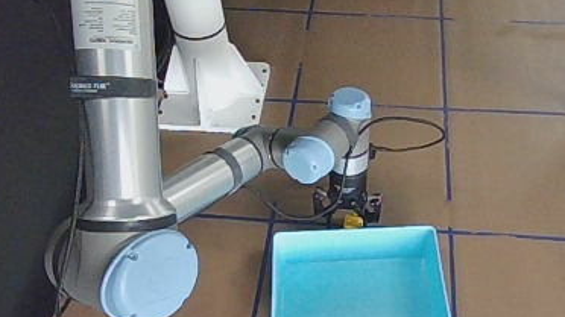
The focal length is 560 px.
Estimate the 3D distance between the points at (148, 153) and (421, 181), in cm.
79.4
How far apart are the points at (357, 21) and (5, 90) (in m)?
1.009
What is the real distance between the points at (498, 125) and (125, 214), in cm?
106.1
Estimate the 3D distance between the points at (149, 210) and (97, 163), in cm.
7.5
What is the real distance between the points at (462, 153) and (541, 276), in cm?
37.3
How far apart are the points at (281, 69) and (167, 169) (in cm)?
45.2
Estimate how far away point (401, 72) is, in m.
1.558
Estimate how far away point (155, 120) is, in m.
0.651
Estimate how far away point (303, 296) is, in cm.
113.9
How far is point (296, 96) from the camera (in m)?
1.499
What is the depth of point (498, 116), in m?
1.453
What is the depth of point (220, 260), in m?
1.194
